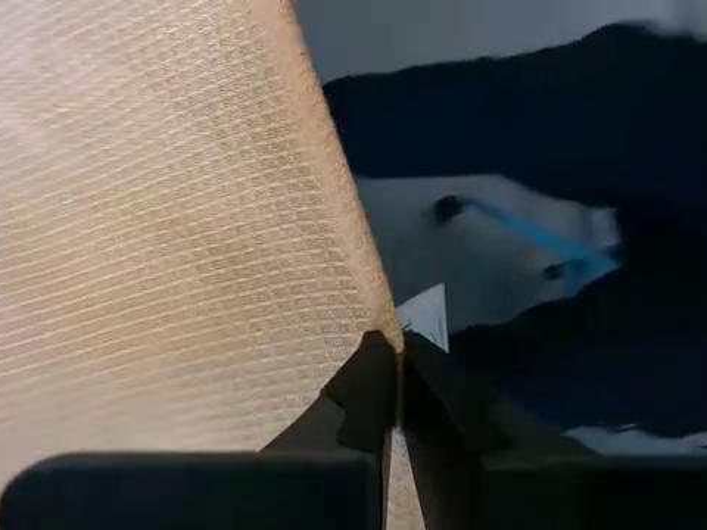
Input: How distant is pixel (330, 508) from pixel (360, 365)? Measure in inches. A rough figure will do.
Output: Roughly 2in.
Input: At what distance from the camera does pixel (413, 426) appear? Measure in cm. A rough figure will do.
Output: Roughly 9cm.
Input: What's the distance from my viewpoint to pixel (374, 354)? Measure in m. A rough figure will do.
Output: Roughly 0.09m.
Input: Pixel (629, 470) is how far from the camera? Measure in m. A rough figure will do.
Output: Roughly 0.03m.
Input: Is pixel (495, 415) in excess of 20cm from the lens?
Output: No.
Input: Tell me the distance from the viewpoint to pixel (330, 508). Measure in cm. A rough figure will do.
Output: Roughly 4cm.
